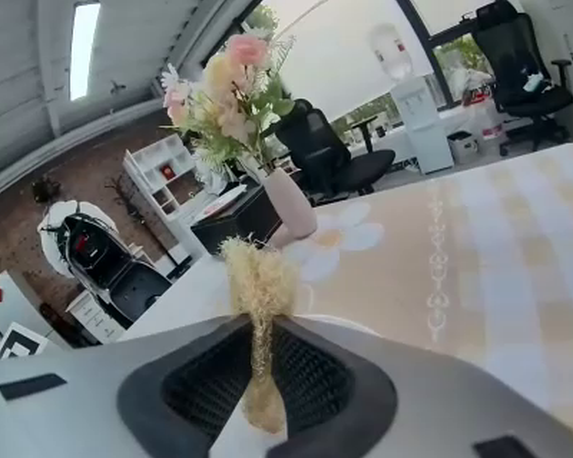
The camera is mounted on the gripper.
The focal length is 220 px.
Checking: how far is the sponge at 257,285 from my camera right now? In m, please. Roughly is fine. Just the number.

0.11

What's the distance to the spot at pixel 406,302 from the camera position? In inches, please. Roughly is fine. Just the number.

7

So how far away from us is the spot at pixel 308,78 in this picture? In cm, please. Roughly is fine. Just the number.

214

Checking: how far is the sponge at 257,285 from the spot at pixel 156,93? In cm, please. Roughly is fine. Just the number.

395

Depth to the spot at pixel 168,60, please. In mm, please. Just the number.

2327

